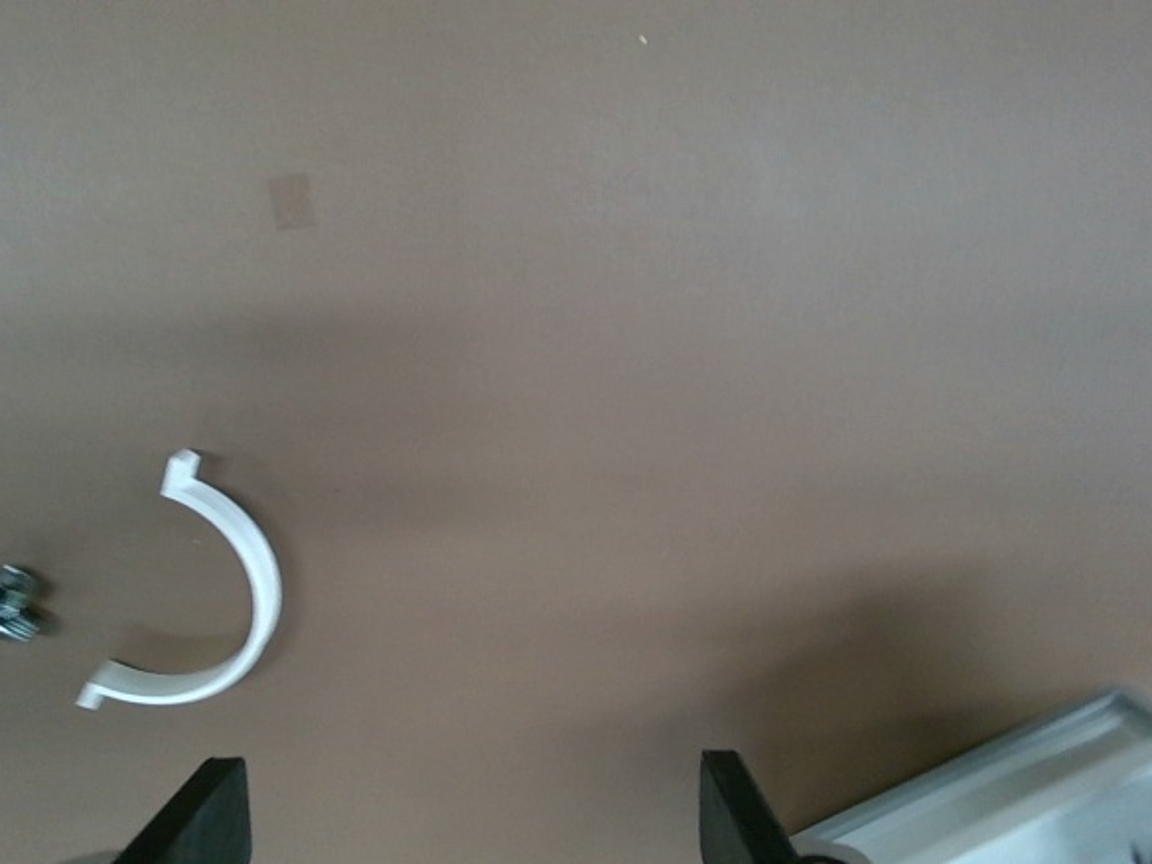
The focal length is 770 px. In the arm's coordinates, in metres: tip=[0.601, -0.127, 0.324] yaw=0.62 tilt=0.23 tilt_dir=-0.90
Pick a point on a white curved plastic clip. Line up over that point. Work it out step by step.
White curved plastic clip: at (119, 681)
Spot straight below the gripper: (502, 417)
Error right in the image ≈ -0.265 m
Error up in the image ≈ -0.173 m
Image right, in the arm's axes = (cos(yaw), sin(yaw)) = (cos(0.62), sin(0.62)) = (0.814, 0.581)
Image up, in the arm's axes = (-sin(yaw), cos(yaw)) = (-0.581, 0.814)
Move = error right * image right + error up * image up = -0.265 * (0.814, 0.581) + (-0.173) * (-0.581, 0.814) = (-0.115, -0.295) m
New position = tip + move = (0.601, -0.127) + (-0.115, -0.295) = (0.486, -0.422) m
Distance to move = sqrt((-0.115)^2 + (-0.295)^2) = 0.317 m
Lined up before moving (within 0.02 m)? 0.317 >= 0.02, so no
